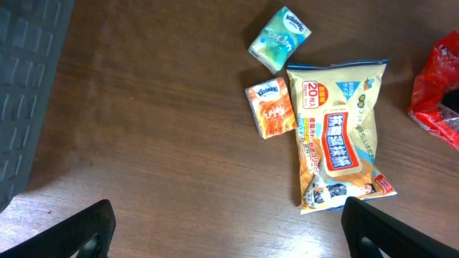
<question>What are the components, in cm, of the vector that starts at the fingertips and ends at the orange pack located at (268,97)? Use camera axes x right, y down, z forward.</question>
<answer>(5.1, -7.7, 21.6)</answer>
